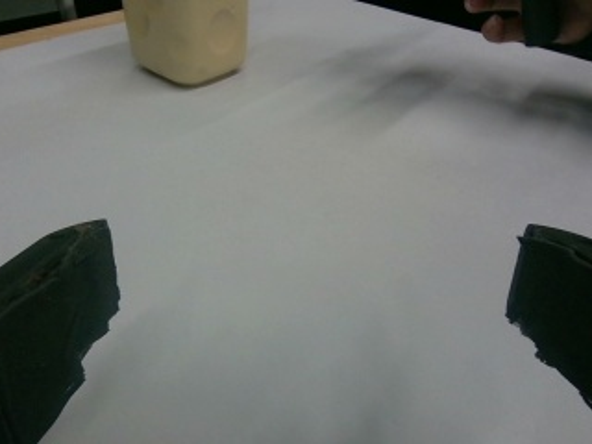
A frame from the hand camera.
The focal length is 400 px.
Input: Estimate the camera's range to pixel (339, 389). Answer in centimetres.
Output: 15.7 cm
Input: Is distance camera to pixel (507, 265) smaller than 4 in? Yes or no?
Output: no
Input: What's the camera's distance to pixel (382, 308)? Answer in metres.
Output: 0.188 m
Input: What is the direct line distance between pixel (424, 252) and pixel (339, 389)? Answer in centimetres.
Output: 9.4 cm
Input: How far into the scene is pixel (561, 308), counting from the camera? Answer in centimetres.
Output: 7.8 cm
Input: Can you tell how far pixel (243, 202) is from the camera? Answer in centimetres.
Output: 23.3 cm
